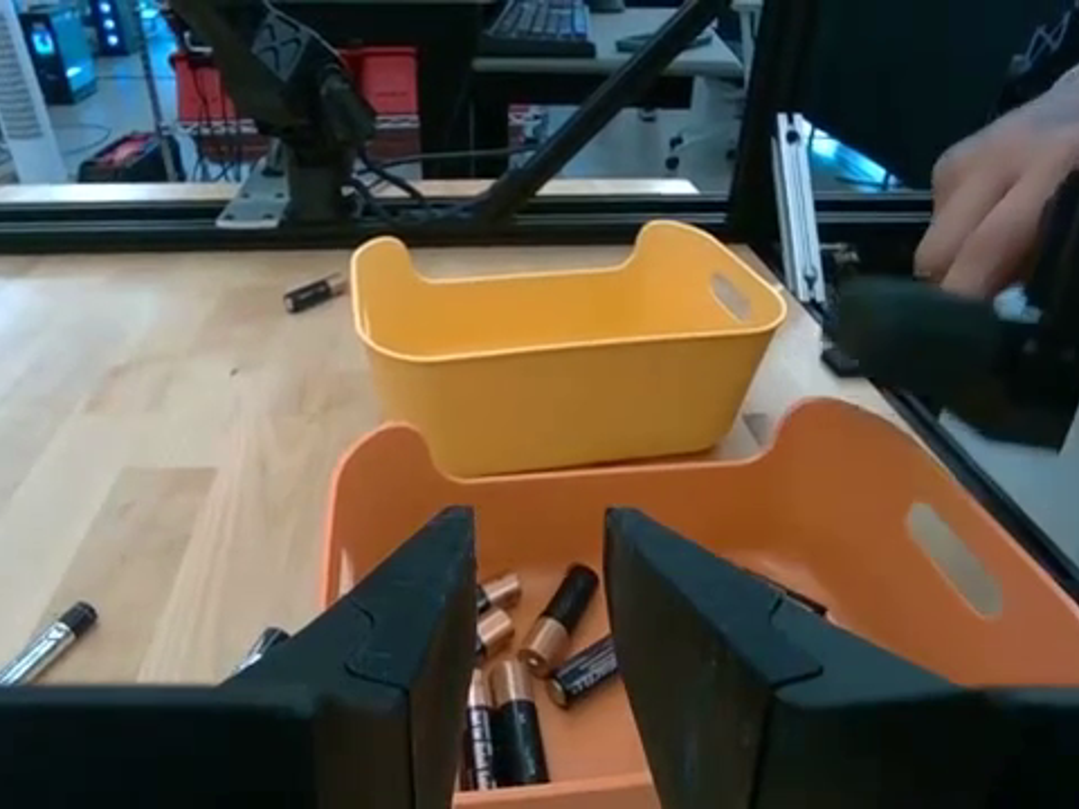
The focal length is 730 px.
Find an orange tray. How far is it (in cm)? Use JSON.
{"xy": [841, 529], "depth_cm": 28.3}
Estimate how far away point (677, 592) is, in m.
0.077
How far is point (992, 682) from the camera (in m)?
0.211
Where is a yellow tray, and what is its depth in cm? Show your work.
Position in the image: (549, 369)
Endpoints: (369, 361), (772, 335)
Apparent size = √((772 − 369)² + (361 − 335)²) = 404 px
Physical size ≈ 18.1 cm
Depth = focal length × physical size ÷ apparent size = 730 × 18.1 ÷ 404 = 32.7 cm
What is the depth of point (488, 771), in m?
0.226
